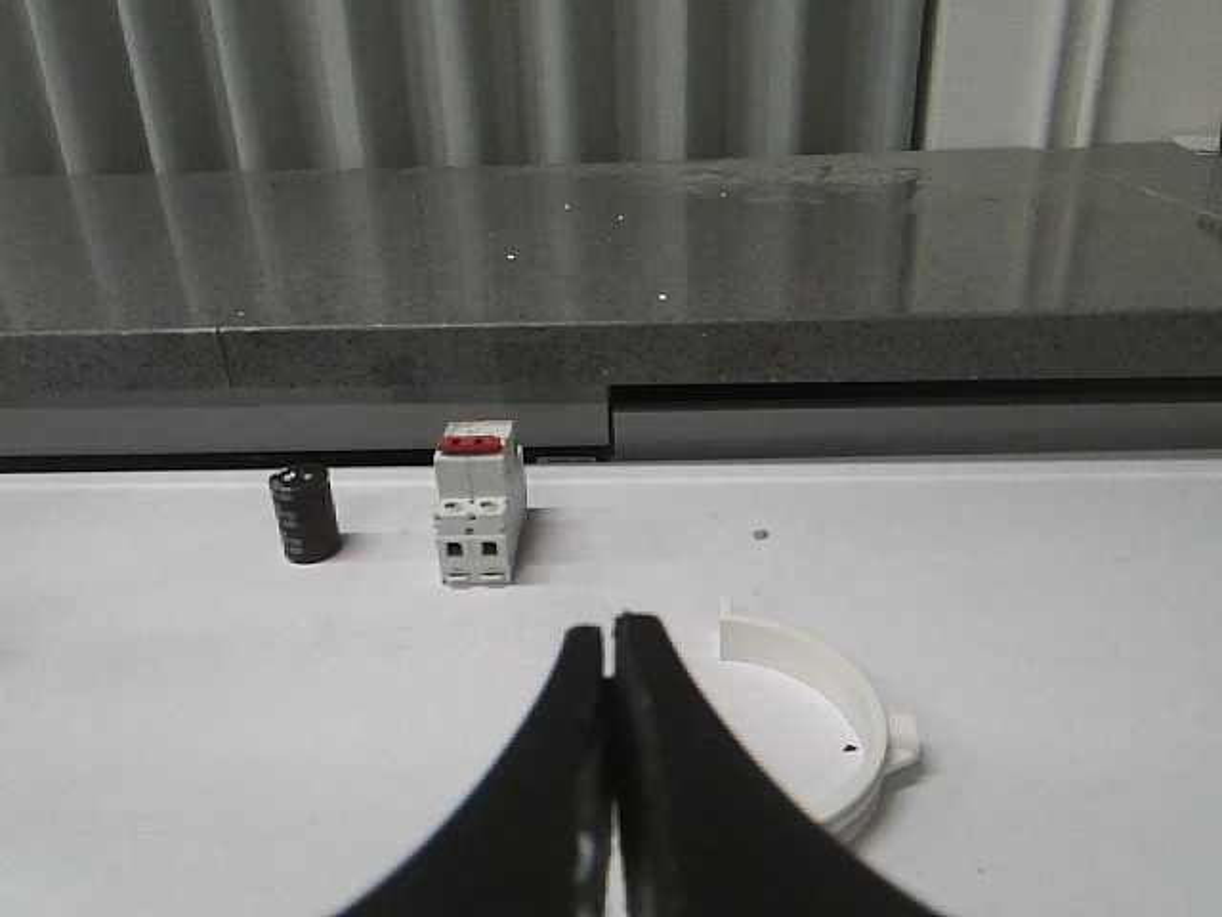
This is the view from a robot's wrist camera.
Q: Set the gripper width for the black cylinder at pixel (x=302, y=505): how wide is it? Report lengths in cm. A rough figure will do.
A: about 3 cm
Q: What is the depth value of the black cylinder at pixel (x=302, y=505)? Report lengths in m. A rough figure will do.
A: about 0.49 m
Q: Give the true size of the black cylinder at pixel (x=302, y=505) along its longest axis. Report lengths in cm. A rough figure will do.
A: about 5 cm
